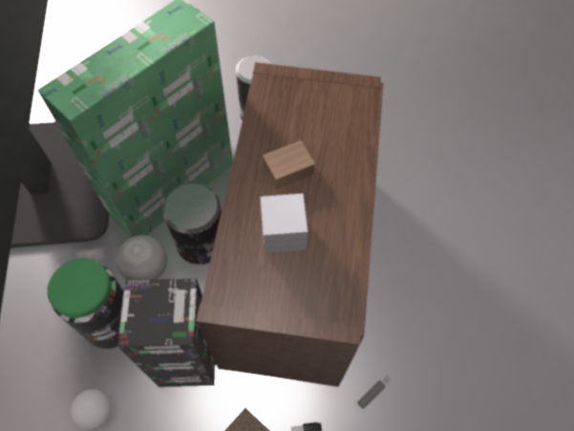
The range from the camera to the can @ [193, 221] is 27.1 inches.
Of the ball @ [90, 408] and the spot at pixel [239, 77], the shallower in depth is the ball @ [90, 408].
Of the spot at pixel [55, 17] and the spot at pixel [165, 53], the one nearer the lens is the spot at pixel [165, 53].
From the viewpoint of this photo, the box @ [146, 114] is 24.5 inches away.
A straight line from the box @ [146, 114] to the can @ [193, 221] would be 5.7 inches long.
